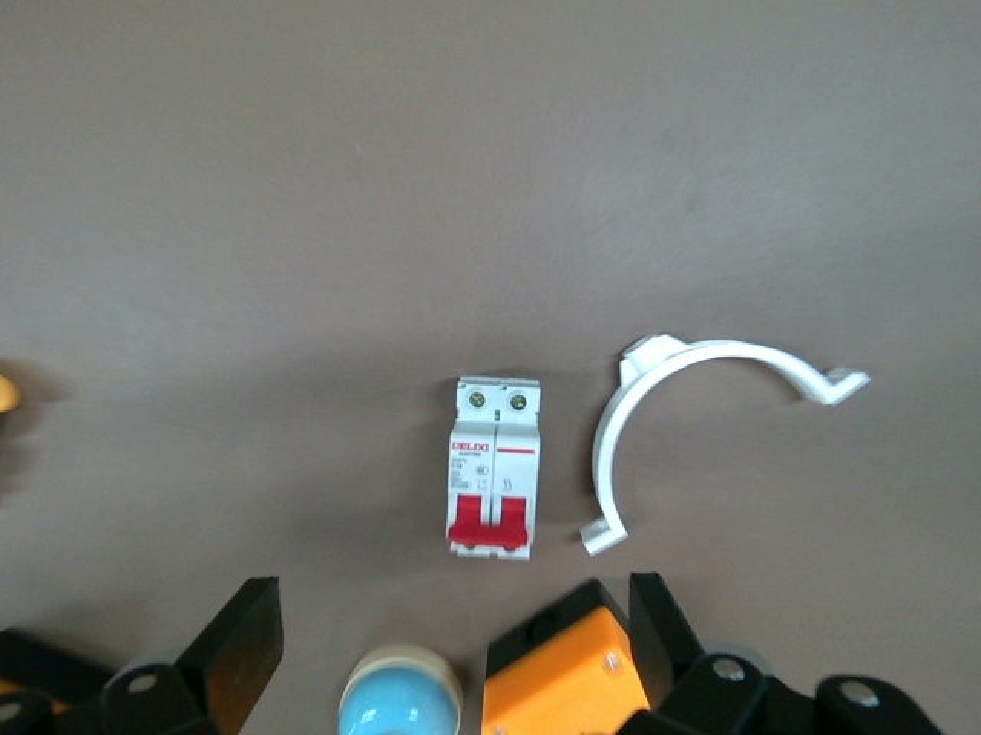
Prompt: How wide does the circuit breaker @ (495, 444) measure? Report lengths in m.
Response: Looks like 0.03m.

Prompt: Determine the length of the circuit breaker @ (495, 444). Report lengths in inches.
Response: I'd say 3in.

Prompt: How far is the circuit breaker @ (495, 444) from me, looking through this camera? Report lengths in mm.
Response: I'd estimate 233mm.

